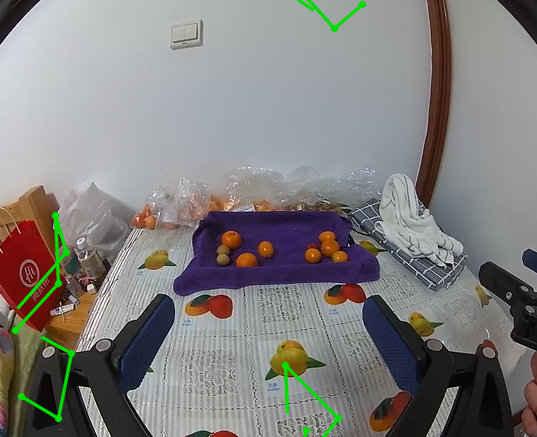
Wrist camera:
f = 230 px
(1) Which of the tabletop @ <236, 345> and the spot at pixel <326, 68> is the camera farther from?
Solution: spot at pixel <326, 68>
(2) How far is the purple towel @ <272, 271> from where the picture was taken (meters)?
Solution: 0.400
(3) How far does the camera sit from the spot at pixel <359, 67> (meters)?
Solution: 0.517
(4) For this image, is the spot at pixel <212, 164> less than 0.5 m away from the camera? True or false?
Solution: false
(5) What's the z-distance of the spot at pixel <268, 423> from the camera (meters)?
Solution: 0.192
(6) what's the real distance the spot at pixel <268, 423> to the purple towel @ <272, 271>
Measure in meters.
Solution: 0.258
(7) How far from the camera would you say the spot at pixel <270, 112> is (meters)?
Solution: 0.576
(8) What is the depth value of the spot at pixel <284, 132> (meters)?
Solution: 0.606
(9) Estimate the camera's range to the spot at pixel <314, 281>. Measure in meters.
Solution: 0.415
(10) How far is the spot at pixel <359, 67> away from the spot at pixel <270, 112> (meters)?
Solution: 0.305
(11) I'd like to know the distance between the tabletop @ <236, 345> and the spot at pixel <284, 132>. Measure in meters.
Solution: 0.535
